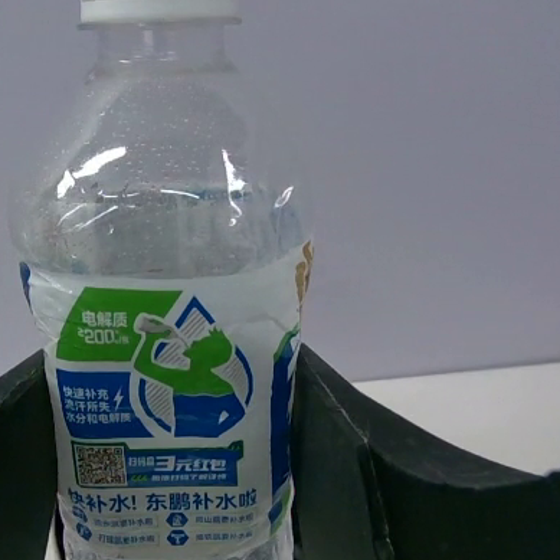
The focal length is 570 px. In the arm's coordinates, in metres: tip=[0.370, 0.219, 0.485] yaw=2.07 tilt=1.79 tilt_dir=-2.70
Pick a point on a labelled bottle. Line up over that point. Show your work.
Labelled bottle: at (160, 223)
Where the gripper would land: (177, 356)
Offset right in the image ≈ 0.012 m (measured parallel to the ground, though from here the point appears left of the landing spot)
Offset up in the image ≈ -0.018 m (measured parallel to the ground, though from here the point appears above the landing spot)
Image right, in the arm's axes = (cos(yaw), sin(yaw)) = (cos(2.07), sin(2.07)) = (-0.479, 0.878)
Image up, in the arm's axes = (-sin(yaw), cos(yaw)) = (-0.878, -0.479)
Move = offset right · image right + offset up · image up = 0.012 · (-0.479, 0.878) + (-0.018) · (-0.878, -0.479) = (0.010, 0.019) m
New position = tip + move = (0.370, 0.219) + (0.010, 0.019) = (0.380, 0.238) m
Distance to move = √(0.010² + 0.019²) = 0.021 m
Lined up already (within 0.02 m)? 0.021 ≥ 0.02, so no
